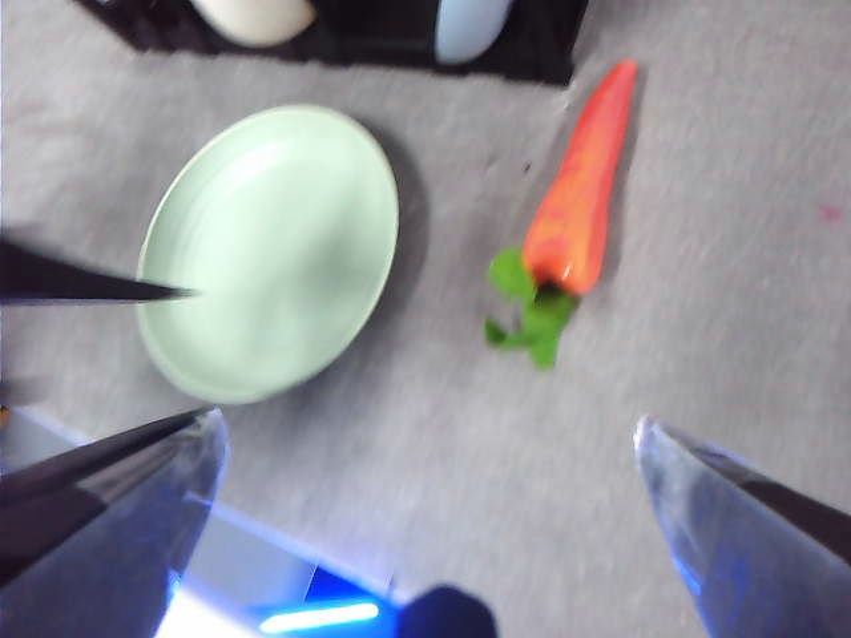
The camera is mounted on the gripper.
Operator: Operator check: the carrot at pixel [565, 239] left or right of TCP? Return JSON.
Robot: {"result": "right"}
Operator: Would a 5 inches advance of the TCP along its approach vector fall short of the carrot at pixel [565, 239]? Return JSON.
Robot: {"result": true}
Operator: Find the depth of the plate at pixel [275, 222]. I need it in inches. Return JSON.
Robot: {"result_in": 17.0}
